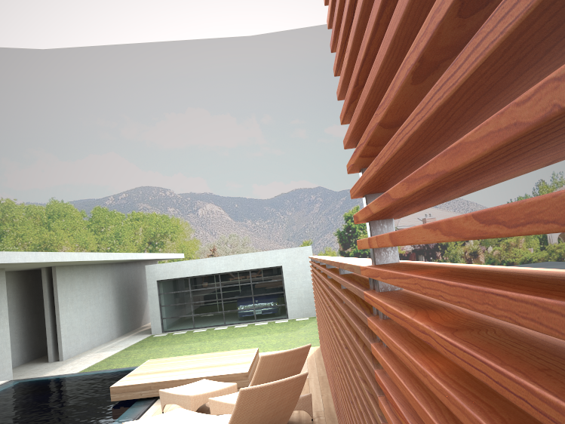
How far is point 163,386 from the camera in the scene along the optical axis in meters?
9.57

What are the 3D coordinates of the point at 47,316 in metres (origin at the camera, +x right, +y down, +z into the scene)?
(-7.47, 3.32, 21.00)

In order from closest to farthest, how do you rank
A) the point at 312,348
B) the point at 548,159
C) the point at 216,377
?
the point at 548,159 < the point at 216,377 < the point at 312,348

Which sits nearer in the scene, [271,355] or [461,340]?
[461,340]

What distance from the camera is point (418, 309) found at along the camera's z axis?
1.46 metres

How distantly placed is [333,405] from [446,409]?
22.9ft

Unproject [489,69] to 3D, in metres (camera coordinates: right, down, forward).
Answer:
(0.21, -0.15, 0.69)

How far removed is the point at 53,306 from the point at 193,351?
5303mm

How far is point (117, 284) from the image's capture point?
2804 cm

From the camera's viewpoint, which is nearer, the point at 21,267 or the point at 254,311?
the point at 21,267

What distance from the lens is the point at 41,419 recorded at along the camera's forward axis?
29.7ft

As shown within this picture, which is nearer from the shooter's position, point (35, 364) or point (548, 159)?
point (548, 159)

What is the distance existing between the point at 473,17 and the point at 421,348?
34.6 inches

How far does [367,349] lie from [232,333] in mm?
21339

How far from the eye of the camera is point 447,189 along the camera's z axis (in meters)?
1.14

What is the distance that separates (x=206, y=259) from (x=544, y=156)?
26483mm

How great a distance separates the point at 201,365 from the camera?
420 inches

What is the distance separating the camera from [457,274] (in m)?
1.10

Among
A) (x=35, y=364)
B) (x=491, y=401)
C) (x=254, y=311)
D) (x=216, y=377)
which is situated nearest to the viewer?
(x=491, y=401)

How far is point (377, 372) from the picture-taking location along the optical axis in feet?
7.20

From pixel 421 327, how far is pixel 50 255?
657 inches

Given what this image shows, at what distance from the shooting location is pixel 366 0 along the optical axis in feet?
4.54

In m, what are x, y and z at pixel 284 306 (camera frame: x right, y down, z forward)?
(0.05, 3.78, 26.94)
